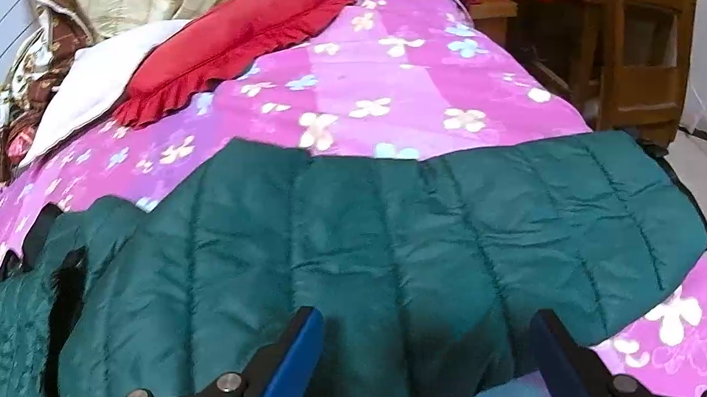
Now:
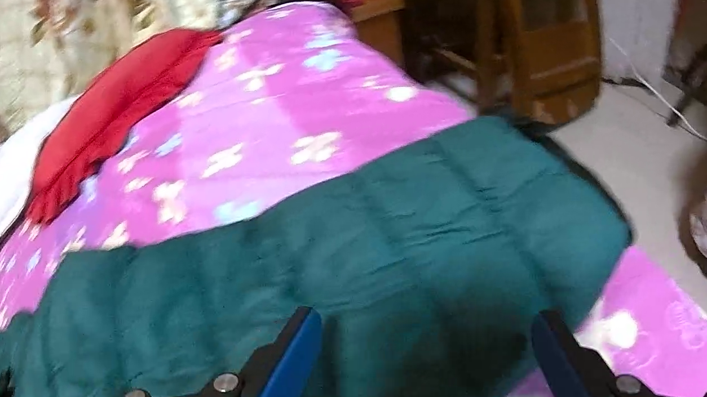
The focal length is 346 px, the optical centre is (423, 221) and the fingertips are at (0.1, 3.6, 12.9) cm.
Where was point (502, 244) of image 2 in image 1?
[629, 224]
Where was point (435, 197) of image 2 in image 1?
[583, 180]
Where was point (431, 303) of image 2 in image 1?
[579, 252]
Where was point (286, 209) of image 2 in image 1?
[454, 160]
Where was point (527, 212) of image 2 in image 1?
[647, 206]
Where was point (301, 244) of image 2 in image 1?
[477, 187]
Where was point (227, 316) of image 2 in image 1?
[404, 230]
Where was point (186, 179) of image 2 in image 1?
[336, 115]
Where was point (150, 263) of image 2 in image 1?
[328, 170]
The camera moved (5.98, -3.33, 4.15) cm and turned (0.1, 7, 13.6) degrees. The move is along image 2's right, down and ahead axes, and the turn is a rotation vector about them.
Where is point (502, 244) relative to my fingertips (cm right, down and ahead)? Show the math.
In image 1: (629, 224)
Lens distortion: too large to triangulate
Estimated depth ≈ 14.7 cm
Right of the camera = (x - centre x) * depth / focal length = (502 - 423) * 14.7 / 346 = 3.4 cm
Down from the camera = (y - centre y) * depth / focal length = (244 - 221) * 14.7 / 346 = 1.0 cm
From the fingertips = (right, down, depth) - fingertips = (3.4, 1.0, 14.7) - (0.1, 3.6, 12.9) = (3.3, -2.6, 1.8) cm
Between the fingers? no
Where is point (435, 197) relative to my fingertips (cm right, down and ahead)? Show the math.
In image 1: (583, 180)
Lens distortion: too large to triangulate
Estimated depth ≈ 16.5 cm
Right of the camera = (x - centre x) * depth / focal length = (435 - 423) * 16.5 / 346 = 0.6 cm
Down from the camera = (y - centre y) * depth / focal length = (197 - 221) * 16.5 / 346 = -1.1 cm
From the fingertips = (right, down, depth) - fingertips = (0.6, -1.1, 16.5) - (0.1, 3.6, 12.9) = (0.5, -4.7, 3.6) cm
Between the fingers? no
